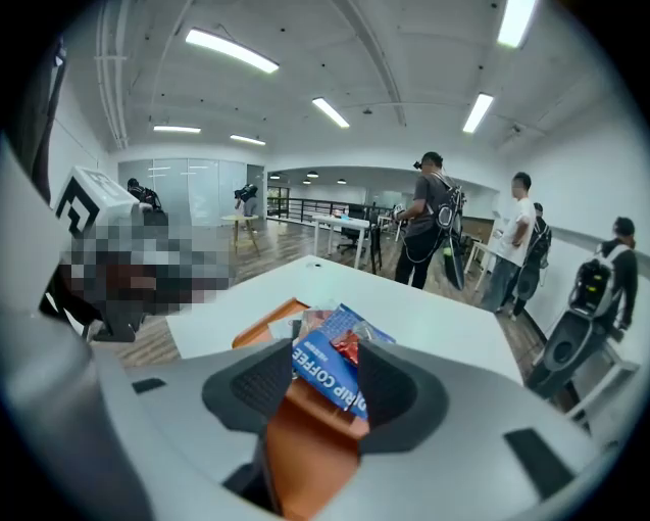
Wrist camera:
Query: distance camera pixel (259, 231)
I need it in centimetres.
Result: 433.4 centimetres
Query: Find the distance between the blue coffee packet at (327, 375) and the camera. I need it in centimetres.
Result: 12.5 centimetres
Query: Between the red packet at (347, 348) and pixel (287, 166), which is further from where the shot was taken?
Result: Pixel (287, 166)
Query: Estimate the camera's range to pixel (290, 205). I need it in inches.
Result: 214.8 inches
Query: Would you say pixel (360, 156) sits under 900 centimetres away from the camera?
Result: Yes
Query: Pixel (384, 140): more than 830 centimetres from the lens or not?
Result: No
